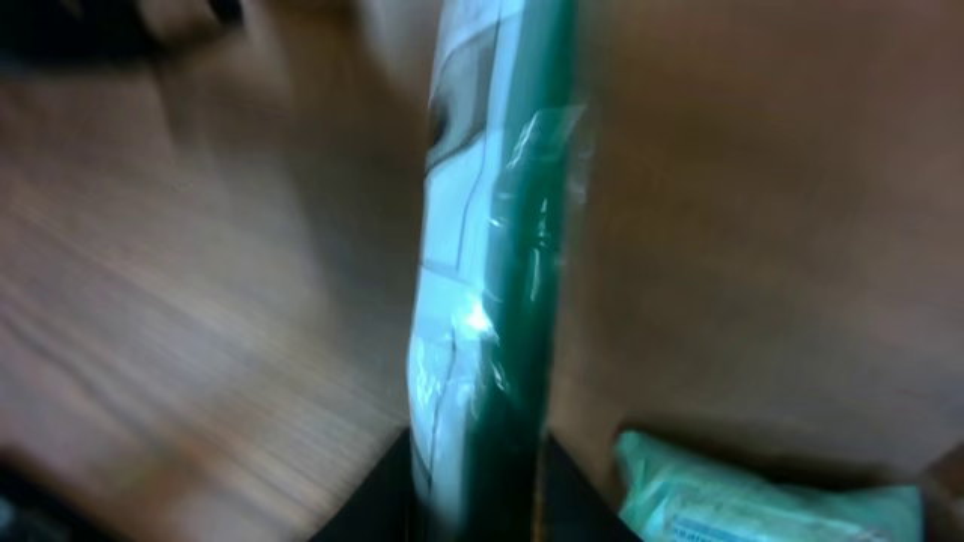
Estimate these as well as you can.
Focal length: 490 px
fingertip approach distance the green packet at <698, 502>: 9.1 cm
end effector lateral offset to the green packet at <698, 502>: right: 10.3 cm
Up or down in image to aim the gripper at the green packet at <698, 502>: down
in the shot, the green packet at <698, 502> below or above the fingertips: below
